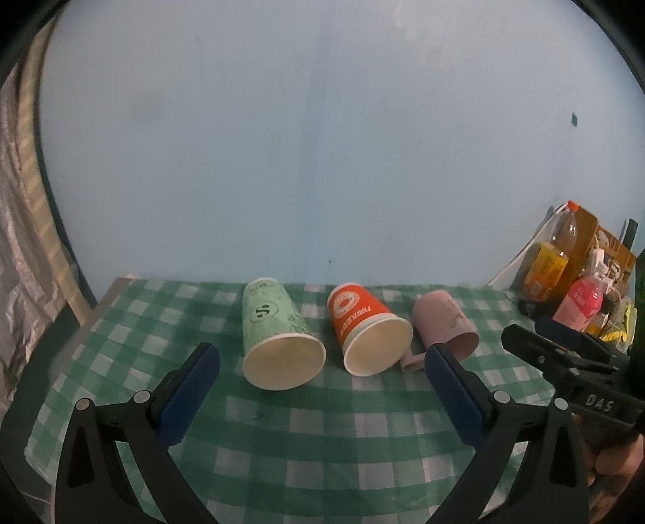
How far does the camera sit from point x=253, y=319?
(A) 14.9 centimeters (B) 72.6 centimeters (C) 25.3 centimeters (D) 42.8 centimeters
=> (C)
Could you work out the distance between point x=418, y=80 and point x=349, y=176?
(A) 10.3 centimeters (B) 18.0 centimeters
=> (B)
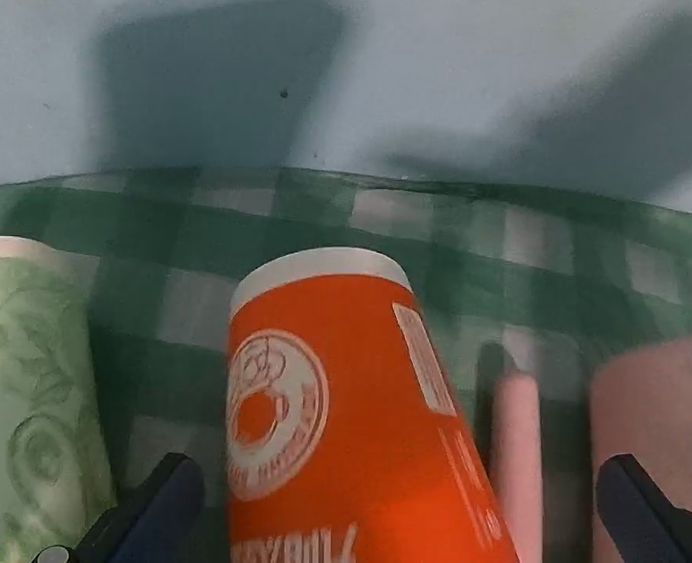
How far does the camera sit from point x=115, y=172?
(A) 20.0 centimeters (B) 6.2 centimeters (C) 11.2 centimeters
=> (A)
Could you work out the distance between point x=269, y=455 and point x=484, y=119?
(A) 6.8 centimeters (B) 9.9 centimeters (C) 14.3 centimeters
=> (C)
